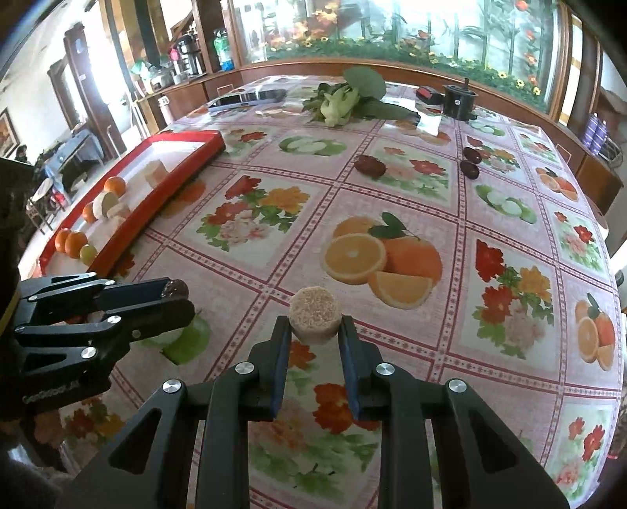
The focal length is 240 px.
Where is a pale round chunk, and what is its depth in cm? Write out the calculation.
Location: (314, 310)
Edges: (289, 315), (341, 315)
Size in pixels = 341 − 289 = 52 px
Actual size ≈ 2.4 cm
Distance = focal length × actual size ÷ size in pixels = 240 × 2.4 ÷ 52 = 11.1 cm
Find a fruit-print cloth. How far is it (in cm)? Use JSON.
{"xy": [484, 281], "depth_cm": 14.8}
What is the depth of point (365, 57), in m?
0.86
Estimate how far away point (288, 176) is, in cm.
23.5
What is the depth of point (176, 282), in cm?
13.3
